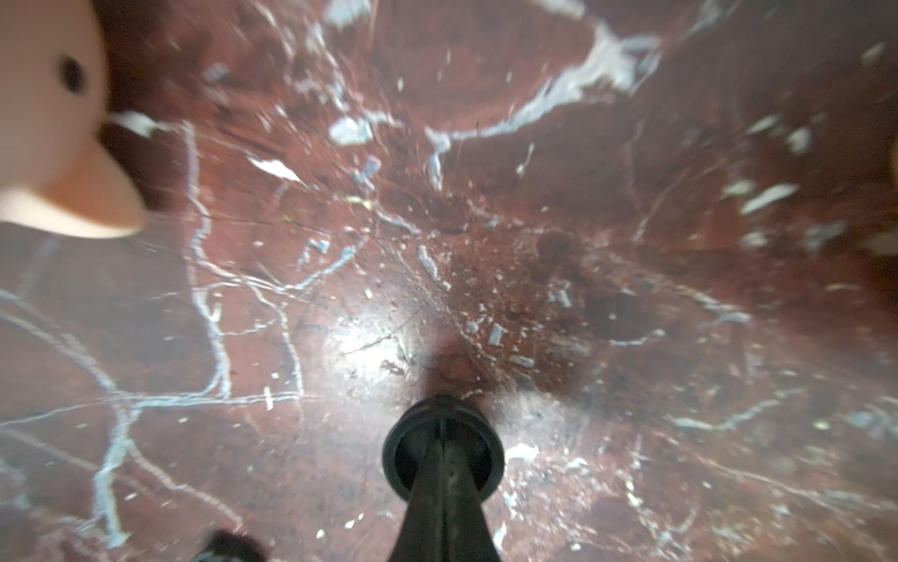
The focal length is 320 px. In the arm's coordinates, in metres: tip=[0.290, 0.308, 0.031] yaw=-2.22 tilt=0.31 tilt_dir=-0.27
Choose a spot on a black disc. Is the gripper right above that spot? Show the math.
Black disc: pixel (391, 452)
Spot straight below the gripper: (449, 418)
Error right in the image ≈ -0.016 m
Error up in the image ≈ 0.002 m
Image right, in the arm's axes = (cos(yaw), sin(yaw)) = (cos(-2.22), sin(-2.22)) = (-0.605, -0.797)
Image up, in the arm's axes = (-sin(yaw), cos(yaw)) = (0.797, -0.605)
Move = error right × image right + error up × image up = -0.016 × (-0.605, -0.797) + 0.002 × (0.797, -0.605) = (0.011, 0.012) m
New position = tip + move = (0.290, 0.308) + (0.011, 0.012) = (0.301, 0.320) m
Length of the move = √(0.011² + 0.012²) = 0.016 m
Lined up (within 0.02 m)? 0.016 < 0.02, so yes
